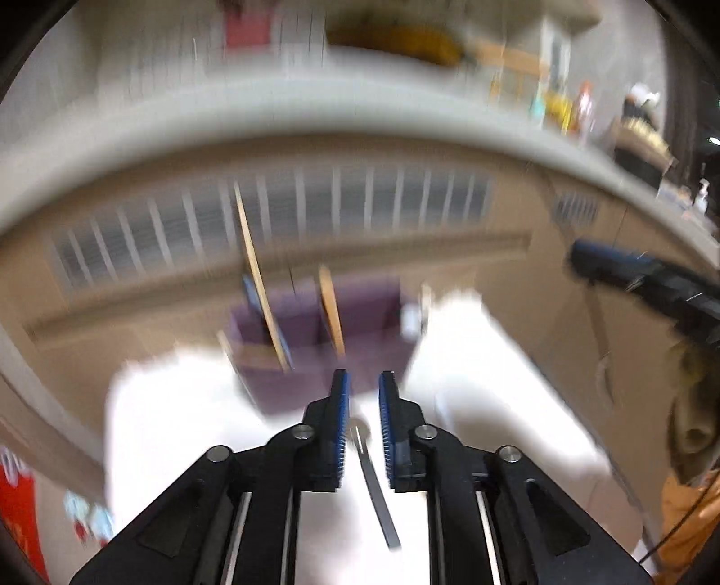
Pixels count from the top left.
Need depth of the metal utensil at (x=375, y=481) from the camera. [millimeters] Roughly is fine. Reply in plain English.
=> Maybe 238 mm.
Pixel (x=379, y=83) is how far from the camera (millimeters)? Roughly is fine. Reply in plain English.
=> It's about 187 mm away.
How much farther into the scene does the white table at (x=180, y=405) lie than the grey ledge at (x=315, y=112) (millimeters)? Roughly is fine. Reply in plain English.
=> by 82 mm
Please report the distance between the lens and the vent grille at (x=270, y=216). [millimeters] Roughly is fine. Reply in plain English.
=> Its depth is about 257 mm.
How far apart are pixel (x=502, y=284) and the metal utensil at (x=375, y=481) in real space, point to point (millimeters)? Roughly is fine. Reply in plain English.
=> It comes to 439 mm.
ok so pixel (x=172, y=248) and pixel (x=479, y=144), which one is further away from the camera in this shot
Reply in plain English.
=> Pixel (x=479, y=144).
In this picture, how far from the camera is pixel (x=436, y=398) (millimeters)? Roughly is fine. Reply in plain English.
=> Depth: 318 mm.
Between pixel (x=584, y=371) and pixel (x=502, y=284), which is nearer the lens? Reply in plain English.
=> It looks like pixel (x=502, y=284) is nearer.
